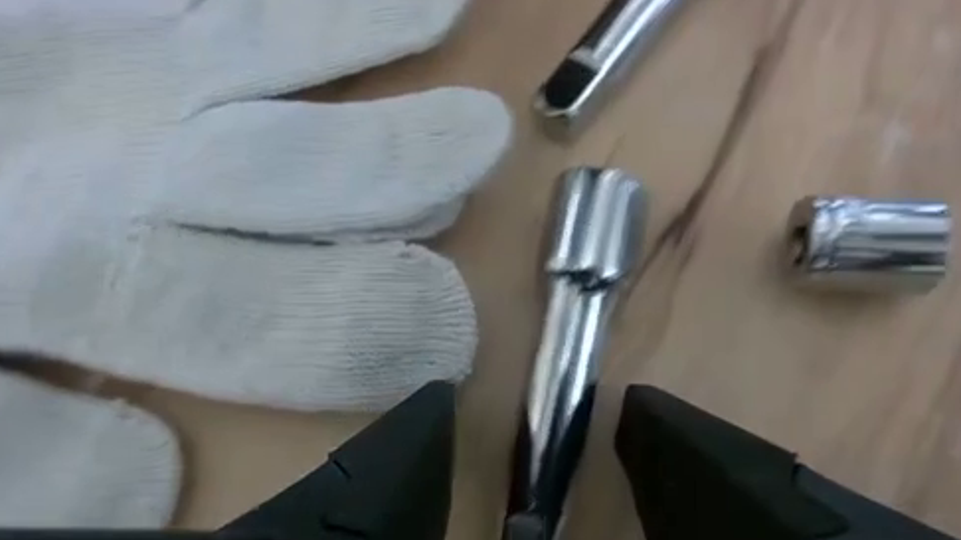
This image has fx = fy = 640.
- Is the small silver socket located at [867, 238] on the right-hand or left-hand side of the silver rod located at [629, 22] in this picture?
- Right.
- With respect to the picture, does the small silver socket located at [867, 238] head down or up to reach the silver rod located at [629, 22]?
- Up.
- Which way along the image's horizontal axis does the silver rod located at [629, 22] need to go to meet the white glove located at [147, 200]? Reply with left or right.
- Left.
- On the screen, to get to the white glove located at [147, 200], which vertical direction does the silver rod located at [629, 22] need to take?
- Down.
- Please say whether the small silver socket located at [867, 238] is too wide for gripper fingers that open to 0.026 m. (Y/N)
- N.
